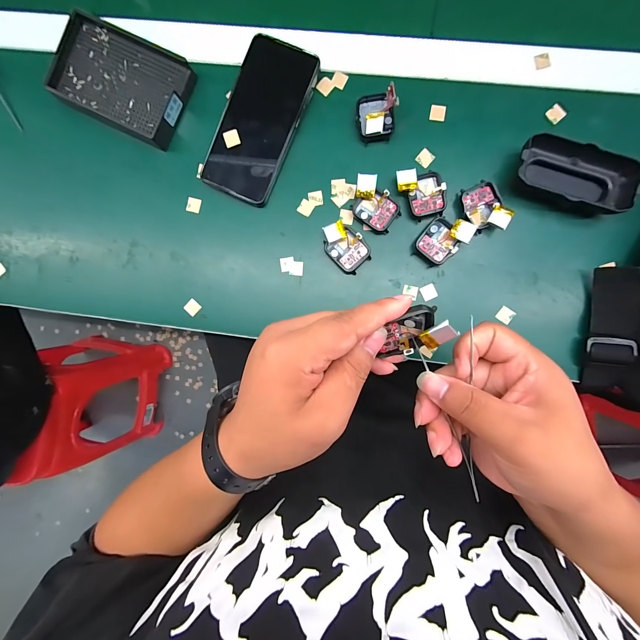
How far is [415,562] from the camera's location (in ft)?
0.622

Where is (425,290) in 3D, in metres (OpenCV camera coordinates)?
(0.114, -0.032, 0.309)

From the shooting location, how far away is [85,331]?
3.658ft

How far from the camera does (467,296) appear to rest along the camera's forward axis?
0.306m

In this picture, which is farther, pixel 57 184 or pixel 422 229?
pixel 57 184

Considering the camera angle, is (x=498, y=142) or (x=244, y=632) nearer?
(x=244, y=632)

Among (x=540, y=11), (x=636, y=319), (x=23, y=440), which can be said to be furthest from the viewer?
(x=540, y=11)

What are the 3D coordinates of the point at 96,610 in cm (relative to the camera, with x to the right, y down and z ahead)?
(-15.1, 19.7, 19.2)

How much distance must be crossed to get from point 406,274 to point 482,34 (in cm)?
141.8

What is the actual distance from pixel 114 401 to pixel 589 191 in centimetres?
146.4

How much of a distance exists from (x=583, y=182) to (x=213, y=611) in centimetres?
47.5

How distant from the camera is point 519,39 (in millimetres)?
1072

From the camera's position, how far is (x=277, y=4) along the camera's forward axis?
37.49 inches

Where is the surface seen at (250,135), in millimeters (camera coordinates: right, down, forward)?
(-74, -198, 305)

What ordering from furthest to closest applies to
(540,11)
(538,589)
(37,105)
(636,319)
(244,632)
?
(540,11), (37,105), (636,319), (538,589), (244,632)

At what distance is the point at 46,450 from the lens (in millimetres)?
683

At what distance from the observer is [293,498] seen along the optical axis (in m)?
0.240

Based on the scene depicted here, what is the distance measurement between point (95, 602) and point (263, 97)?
0.451m

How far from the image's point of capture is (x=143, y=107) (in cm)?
31.1

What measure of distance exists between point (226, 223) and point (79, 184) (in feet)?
0.624

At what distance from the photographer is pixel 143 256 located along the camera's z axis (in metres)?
0.328

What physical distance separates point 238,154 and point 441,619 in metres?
0.409

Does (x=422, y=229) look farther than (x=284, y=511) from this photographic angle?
Yes
